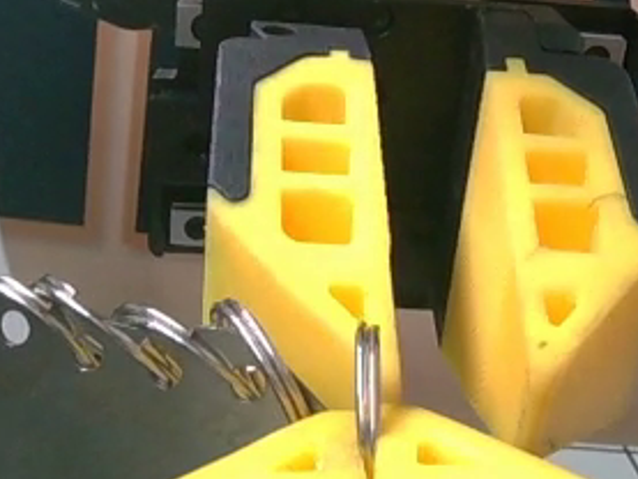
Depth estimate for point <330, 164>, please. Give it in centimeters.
Approx. 14 cm
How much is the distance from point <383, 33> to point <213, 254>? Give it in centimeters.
Approx. 7 cm
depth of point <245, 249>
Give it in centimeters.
Approx. 12 cm
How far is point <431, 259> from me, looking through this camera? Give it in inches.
Approx. 8 in
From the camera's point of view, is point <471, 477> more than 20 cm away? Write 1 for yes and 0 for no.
0
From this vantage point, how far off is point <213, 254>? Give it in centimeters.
Approx. 13 cm
